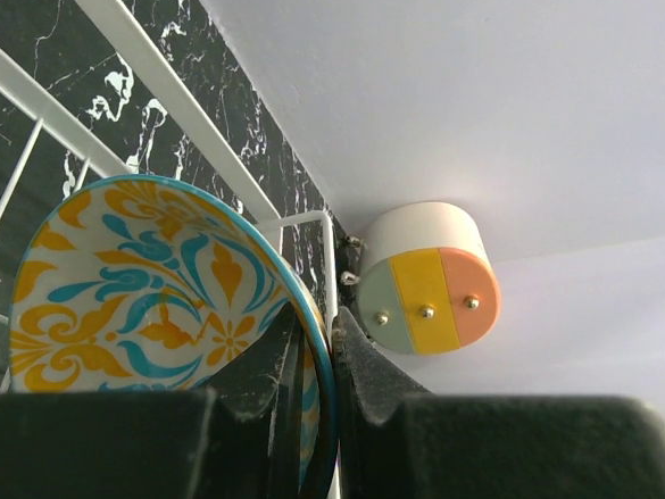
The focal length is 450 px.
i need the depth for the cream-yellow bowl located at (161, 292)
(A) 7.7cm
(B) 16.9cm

(B) 16.9cm

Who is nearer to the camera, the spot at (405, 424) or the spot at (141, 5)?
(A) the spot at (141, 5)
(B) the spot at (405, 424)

(B) the spot at (405, 424)

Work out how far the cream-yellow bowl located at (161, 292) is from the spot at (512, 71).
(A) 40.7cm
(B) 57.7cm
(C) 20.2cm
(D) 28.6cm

(B) 57.7cm

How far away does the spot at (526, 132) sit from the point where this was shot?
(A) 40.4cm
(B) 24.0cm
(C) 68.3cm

(C) 68.3cm

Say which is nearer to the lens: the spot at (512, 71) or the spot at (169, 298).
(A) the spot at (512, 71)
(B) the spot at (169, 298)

(B) the spot at (169, 298)

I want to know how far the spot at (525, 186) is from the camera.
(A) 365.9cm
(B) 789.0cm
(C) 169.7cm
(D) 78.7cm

(D) 78.7cm

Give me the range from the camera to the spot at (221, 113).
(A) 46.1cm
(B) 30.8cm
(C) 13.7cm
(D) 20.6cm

(A) 46.1cm

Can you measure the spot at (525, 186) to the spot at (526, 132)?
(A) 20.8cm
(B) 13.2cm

(B) 13.2cm

